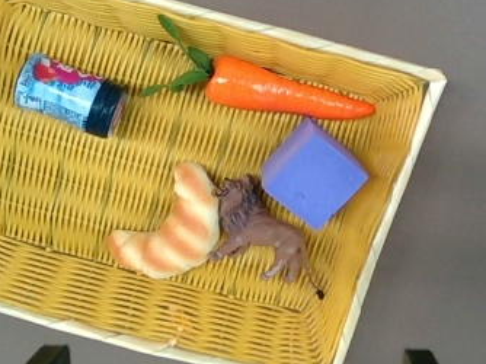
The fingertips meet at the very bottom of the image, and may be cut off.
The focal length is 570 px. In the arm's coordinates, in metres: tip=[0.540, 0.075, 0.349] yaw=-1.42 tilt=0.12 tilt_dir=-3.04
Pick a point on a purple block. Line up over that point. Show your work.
Purple block: at (310, 175)
Spot straight below the gripper: (266, 132)
Gap right in the image ≈ 0.036 m
Gap up in the image ≈ -0.023 m
Image right, in the arm's axes = (cos(yaw), sin(yaw)) = (cos(-1.42), sin(-1.42)) = (0.150, -0.989)
Image up, in the arm's axes = (-sin(yaw), cos(yaw)) = (0.989, 0.150)
Move = gap right × image right + gap up × image up = 0.036 × (0.150, -0.989) + (-0.023) × (0.989, 0.150) = (-0.017, -0.039) m
New position = tip + move = (0.540, 0.075) + (-0.017, -0.039) = (0.523, 0.036) m
Length of the move = √((-0.017)² + (-0.039)²) = 0.043 m
Lined up already (within 0.02 m)? 0.043 ≥ 0.02, so no
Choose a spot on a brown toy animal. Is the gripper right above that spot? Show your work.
Brown toy animal: at (249, 226)
Spot straight below the gripper: (266, 132)
Gap right in the image ≈ -0.016 m
Gap up in the image ≈ -0.078 m
Image right, in the arm's axes = (cos(yaw), sin(yaw)) = (cos(-1.42), sin(-1.42)) = (0.150, -0.989)
Image up, in the arm's axes = (-sin(yaw), cos(yaw)) = (0.989, 0.150)
Move = gap right × image right + gap up × image up = -0.016 × (0.150, -0.989) + (-0.078) × (0.989, 0.150) = (-0.080, 0.004) m
New position = tip + move = (0.540, 0.075) + (-0.080, 0.004) = (0.460, 0.079) m
Length of the move = √((-0.080)² + 0.004²) = 0.080 m
Lined up (within 0.02 m)? 0.080 ≥ 0.02, so no
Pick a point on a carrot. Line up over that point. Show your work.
Carrot: at (239, 82)
Spot straight below the gripper: (266, 132)
Gap right in the image ≈ -0.020 m
Gap up in the image ≈ 0.049 m
Image right, in the arm's axes = (cos(yaw), sin(yaw)) = (cos(-1.42), sin(-1.42)) = (0.150, -0.989)
Image up, in the arm's axes = (-sin(yaw), cos(yaw)) = (0.989, 0.150)
Move = gap right × image right + gap up × image up = -0.020 × (0.150, -0.989) + 0.049 × (0.989, 0.150) = (0.045, 0.027) m
New position = tip + move = (0.540, 0.075) + (0.045, 0.027) = (0.585, 0.102) m
Length of the move = √(0.045² + 0.027²) = 0.052 m
Lined up already (within 0.02 m)? 0.052 ≥ 0.02, so no
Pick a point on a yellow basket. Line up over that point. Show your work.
Yellow basket: at (16, 194)
Spot straight below the gripper: (266, 132)
Gap right in the image ≈ -0.232 m
Gap up in the image ≈ -0.055 m
Image right, in the arm's axes = (cos(yaw), sin(yaw)) = (cos(-1.42), sin(-1.42)) = (0.150, -0.989)
Image up, in the arm's axes = (-sin(yaw), cos(yaw)) = (0.989, 0.150)
Move = gap right × image right + gap up × image up = -0.232 × (0.150, -0.989) + (-0.055) × (0.989, 0.150) = (-0.089, 0.221) m
New position = tip + move = (0.540, 0.075) + (-0.089, 0.221) = (0.451, 0.296) m
Length of the move = √((-0.089)² + 0.221²) = 0.238 m
Lined up already (within 0.02 m)? 0.238 ≥ 0.02, so no
